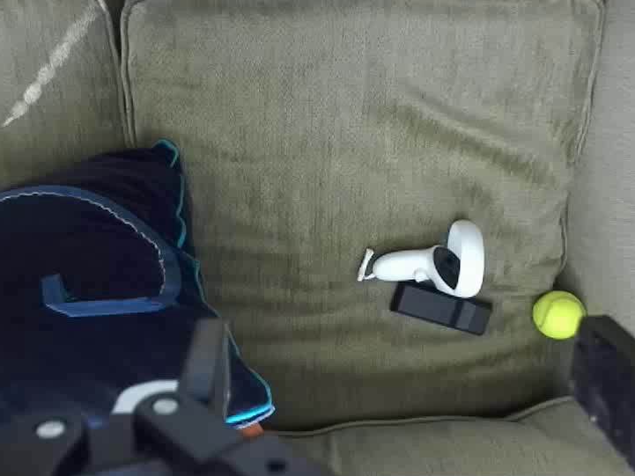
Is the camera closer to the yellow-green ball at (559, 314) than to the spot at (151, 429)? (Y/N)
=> N.
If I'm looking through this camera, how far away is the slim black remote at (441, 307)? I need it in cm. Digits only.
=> 84.4
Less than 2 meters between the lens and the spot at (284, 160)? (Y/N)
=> Y.
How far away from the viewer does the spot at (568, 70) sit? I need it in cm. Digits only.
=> 79.8
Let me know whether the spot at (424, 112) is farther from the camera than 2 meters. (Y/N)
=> N.
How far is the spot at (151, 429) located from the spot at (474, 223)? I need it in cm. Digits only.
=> 76.3
